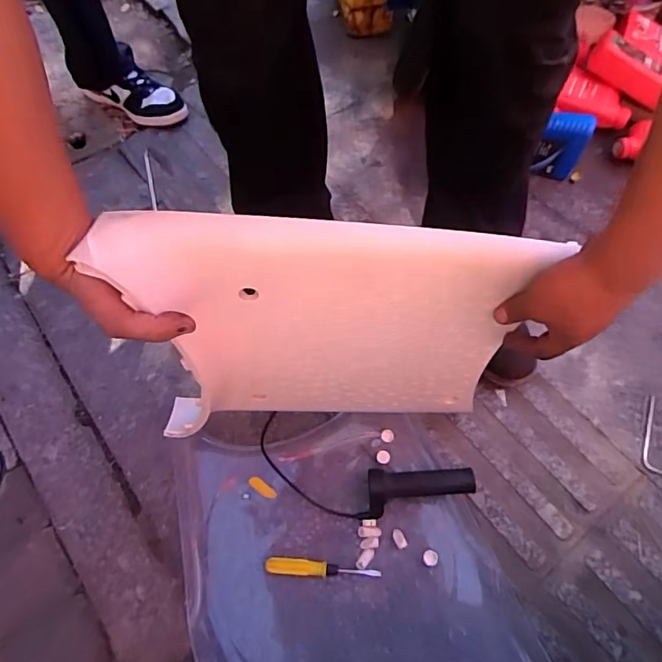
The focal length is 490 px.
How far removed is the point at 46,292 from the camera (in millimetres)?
869

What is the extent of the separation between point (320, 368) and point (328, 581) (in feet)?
0.972

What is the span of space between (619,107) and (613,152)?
3.91 inches

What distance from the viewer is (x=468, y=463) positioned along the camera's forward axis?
2.358 feet

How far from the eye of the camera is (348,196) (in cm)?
98.1

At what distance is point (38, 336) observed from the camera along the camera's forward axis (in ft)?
2.699

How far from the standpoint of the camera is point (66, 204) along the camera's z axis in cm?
37.8

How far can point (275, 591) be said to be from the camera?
0.638m

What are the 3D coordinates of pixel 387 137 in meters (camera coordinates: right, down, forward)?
(0.124, -0.425, 1.068)

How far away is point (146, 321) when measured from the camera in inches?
16.32

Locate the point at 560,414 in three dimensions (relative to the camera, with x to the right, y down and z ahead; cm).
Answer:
(36.0, 13.1, 76.0)

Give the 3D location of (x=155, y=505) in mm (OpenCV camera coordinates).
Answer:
(-252, 250, 697)

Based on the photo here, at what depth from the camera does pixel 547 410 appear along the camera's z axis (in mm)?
767

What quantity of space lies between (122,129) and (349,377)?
2.813ft

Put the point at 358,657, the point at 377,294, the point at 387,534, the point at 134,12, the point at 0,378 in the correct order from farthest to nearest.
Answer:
1. the point at 134,12
2. the point at 0,378
3. the point at 387,534
4. the point at 358,657
5. the point at 377,294

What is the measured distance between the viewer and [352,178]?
3.318ft

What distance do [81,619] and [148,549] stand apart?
109 millimetres

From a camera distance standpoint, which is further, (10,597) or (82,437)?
(82,437)

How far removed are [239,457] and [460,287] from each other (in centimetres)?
43.4

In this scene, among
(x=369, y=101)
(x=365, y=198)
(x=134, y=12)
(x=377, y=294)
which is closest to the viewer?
(x=377, y=294)

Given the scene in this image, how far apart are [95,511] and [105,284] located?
1.436 ft

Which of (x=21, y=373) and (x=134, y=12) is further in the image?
(x=134, y=12)

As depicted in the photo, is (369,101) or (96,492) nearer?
(96,492)
